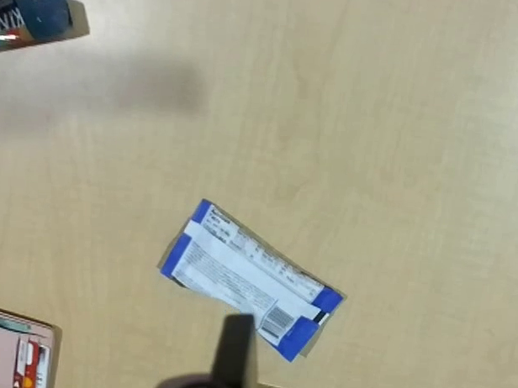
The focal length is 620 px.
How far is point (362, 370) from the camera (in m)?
0.54
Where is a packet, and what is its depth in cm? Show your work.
Position in the image: (249, 277)
Edge pixels: (179, 233), (320, 330)
Size in the image = sqrt((320 - 179)**2 + (330 - 233)**2) = 171 px
True size ~ 14.0 cm
Distance = focal length * true size / size in the image = 620 * 14.0 / 171 = 50.8 cm
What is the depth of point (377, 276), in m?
0.50
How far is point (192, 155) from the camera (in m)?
0.49
